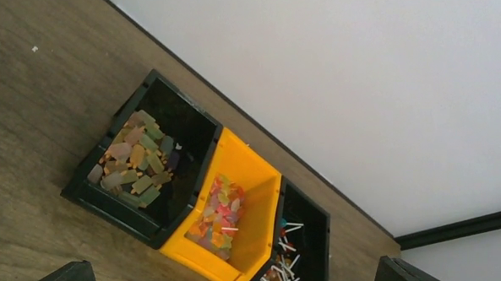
Looking at the black bin located at (181, 118), you'd find the gripper off to the right in this shot.
From the yellow-orange bin located at (235, 160), the spot where the black bin located at (181, 118) is lies, in the camera's frame, 74 mm left, 58 mm up and 32 mm back.
